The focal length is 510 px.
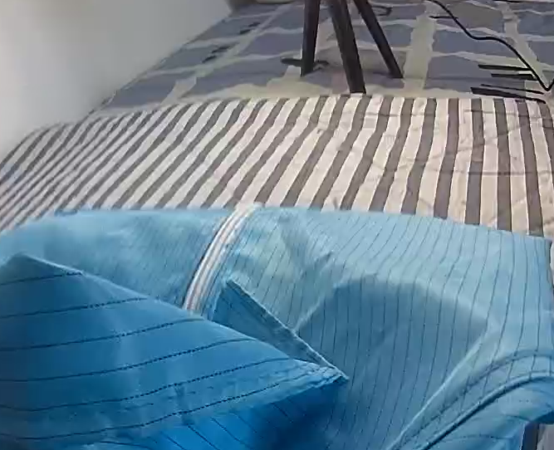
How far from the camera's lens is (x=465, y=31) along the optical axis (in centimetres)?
74.8

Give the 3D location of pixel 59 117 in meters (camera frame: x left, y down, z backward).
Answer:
(0.304, -0.173, -0.701)

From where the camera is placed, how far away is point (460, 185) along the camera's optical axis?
399 millimetres

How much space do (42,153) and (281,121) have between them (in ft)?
1.084

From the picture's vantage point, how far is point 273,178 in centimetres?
45.4

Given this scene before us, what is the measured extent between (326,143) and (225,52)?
43.7cm

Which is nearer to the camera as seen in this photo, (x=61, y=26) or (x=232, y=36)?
(x=61, y=26)

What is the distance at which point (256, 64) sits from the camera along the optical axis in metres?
0.753

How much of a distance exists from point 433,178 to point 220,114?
28.0 centimetres

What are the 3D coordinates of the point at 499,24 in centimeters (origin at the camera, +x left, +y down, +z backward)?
(-38.5, -36.1, -77.3)

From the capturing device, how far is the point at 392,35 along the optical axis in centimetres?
76.3

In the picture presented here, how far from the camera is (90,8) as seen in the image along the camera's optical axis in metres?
0.744

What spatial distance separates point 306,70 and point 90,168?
308 millimetres

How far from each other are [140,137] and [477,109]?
379 mm

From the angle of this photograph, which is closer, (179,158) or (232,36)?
(179,158)

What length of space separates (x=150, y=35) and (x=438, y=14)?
507 millimetres

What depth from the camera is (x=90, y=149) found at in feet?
2.005

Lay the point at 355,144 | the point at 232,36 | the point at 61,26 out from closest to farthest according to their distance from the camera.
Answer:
1. the point at 355,144
2. the point at 61,26
3. the point at 232,36

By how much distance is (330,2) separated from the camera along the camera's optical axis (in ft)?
1.782

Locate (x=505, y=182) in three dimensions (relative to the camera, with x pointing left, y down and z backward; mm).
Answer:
(-187, -46, -394)

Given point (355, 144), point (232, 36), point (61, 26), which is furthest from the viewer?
point (232, 36)

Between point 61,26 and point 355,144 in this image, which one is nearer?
point 355,144

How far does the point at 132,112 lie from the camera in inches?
26.89
